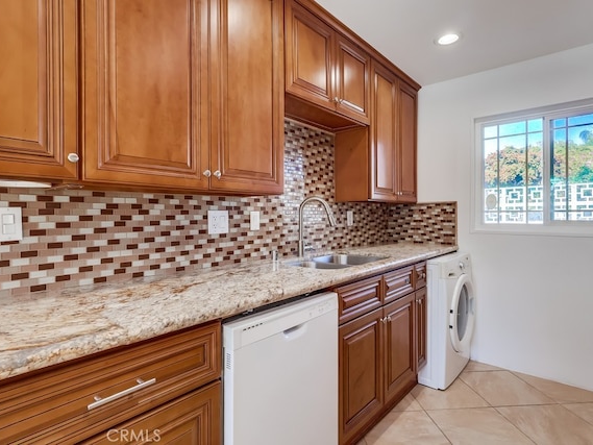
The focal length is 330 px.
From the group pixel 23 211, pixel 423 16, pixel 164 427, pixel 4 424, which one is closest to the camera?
pixel 4 424

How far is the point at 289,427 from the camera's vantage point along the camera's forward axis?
3.88 ft

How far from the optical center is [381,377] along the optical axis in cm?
181

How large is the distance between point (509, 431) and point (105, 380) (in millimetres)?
2056

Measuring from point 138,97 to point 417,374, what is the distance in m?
2.31

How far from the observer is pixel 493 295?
8.57 ft

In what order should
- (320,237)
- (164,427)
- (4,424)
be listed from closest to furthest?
(4,424), (164,427), (320,237)

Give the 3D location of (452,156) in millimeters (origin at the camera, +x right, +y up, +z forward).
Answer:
(1314, 551, 2792)

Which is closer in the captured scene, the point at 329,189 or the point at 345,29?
the point at 345,29

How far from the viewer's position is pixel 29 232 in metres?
1.16

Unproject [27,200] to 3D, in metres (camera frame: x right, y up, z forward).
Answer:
(-0.91, 0.07, 1.15)

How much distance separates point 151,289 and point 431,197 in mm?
2456

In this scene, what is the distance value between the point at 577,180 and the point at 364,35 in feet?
5.93

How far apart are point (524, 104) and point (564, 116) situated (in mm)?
270

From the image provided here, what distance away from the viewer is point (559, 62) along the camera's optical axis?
2325 millimetres

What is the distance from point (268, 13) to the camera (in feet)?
5.18

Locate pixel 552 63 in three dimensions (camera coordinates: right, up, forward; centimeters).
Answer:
(182, 113, 235)

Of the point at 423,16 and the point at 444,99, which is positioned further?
the point at 444,99

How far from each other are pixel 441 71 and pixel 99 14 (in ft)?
8.03

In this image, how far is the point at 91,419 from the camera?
0.75 meters

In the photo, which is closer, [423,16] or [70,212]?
[70,212]

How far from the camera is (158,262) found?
150cm

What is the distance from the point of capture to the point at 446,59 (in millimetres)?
2436
